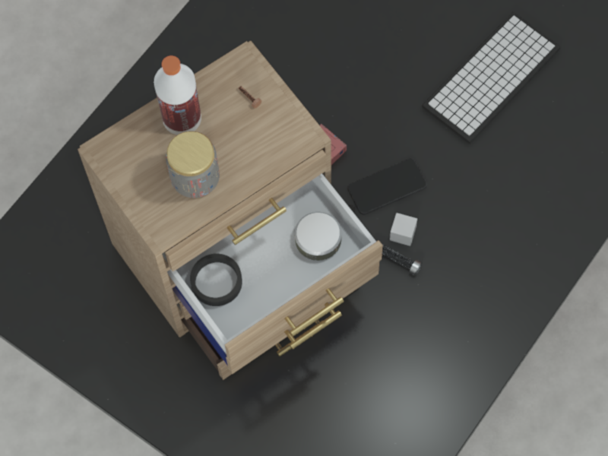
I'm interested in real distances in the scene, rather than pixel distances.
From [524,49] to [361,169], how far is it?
439mm

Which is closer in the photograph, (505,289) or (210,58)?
(505,289)

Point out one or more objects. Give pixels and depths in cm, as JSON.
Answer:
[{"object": "bolt", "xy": [254, 101], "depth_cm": 258.2}]

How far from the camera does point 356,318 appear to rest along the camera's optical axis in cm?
290.5

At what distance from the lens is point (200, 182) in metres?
2.472

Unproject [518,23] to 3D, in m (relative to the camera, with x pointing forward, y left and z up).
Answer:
(3.138, -0.458, 0.437)

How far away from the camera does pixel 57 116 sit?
403.2cm

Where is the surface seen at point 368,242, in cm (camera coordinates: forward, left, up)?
(263.0, -11.6, -2.6)

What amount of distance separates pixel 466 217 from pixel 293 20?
1.914 ft

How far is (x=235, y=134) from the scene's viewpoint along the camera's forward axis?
2.577 meters

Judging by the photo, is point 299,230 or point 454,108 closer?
point 299,230

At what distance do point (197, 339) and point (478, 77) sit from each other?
81.8 cm

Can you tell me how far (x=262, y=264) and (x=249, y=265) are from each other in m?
0.023

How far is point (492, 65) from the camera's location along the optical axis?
3099 mm

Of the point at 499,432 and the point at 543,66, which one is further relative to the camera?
the point at 499,432

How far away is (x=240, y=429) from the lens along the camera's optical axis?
2822 millimetres

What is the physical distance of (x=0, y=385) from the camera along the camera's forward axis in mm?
3738

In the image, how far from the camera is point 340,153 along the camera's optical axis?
303.3cm
